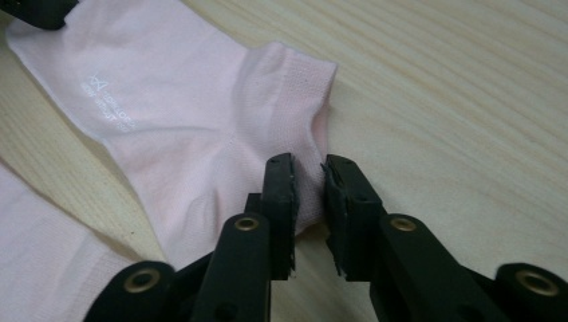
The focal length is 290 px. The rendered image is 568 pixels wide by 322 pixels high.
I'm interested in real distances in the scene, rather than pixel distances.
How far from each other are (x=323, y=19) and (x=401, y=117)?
0.216 feet

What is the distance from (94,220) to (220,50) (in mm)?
89

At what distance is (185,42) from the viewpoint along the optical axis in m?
0.135

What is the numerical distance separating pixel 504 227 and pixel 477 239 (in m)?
0.012

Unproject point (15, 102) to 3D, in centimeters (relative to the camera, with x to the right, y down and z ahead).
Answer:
(-12.9, -2.8, 13.9)

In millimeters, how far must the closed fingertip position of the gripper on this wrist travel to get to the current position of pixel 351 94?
47

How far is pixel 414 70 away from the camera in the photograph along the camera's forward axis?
135 millimetres

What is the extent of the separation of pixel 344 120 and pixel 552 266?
9.1 centimetres

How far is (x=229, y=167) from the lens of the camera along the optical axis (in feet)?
0.319

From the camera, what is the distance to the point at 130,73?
0.126 m

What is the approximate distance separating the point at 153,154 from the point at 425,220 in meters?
0.102

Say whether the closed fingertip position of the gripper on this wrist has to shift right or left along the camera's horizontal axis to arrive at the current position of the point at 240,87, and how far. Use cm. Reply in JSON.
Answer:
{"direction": "left", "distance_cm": 2.5}

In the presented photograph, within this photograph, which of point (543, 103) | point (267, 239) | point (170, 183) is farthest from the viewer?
point (543, 103)

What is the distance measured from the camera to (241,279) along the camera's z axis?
53mm

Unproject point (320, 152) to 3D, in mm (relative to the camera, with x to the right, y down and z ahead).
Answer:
(13, -3, 98)

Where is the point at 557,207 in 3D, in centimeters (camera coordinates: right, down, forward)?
(10.4, 1.8, 11.0)

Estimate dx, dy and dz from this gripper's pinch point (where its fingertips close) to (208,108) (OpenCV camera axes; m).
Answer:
(-0.038, -0.027, 0.001)

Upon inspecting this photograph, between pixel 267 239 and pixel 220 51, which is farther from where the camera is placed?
pixel 220 51

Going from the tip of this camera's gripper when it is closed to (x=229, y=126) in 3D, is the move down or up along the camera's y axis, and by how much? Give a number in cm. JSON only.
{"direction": "up", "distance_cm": 1.9}

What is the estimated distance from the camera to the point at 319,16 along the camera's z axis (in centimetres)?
15.0

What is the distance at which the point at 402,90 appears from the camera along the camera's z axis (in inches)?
5.17

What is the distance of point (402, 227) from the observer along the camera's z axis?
0.225 feet

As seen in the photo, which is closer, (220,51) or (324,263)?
(324,263)

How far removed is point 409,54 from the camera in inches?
5.46

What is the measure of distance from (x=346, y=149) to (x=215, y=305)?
8.8cm

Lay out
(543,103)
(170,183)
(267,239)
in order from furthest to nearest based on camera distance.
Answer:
(543,103) > (170,183) > (267,239)

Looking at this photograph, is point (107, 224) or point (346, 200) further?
point (107, 224)
